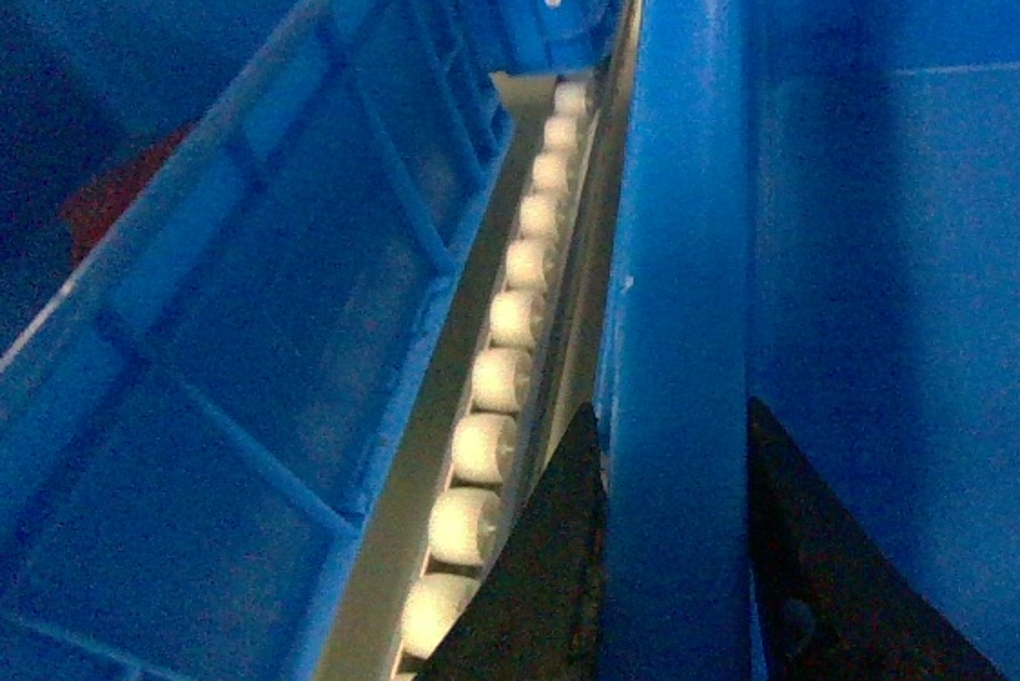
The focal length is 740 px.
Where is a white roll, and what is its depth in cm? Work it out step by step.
Position in the image: (485, 436)
Opposite edges: (478, 481), (487, 413)
Size in pixels = √((487 − 478)² + (481 − 413)²) = 69 px
Real size ≈ 3.1 cm
Distance = focal length × real size ÷ size in pixels = 740 × 3.1 ÷ 69 = 33.2 cm
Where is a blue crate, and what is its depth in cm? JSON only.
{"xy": [207, 394], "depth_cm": 22.7}
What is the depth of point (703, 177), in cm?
9.9
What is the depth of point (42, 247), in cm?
48.4
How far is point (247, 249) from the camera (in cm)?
24.6
